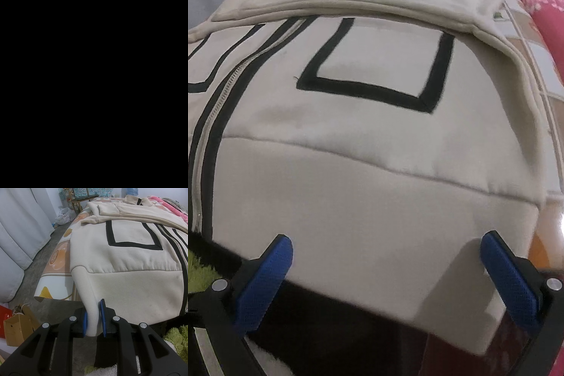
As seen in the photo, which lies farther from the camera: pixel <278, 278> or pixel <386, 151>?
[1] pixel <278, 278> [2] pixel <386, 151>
2
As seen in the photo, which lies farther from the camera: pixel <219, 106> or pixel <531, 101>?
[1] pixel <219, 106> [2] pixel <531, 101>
1
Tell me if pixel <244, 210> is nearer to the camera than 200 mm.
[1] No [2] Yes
2
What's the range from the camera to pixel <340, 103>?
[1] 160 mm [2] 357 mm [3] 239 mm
1
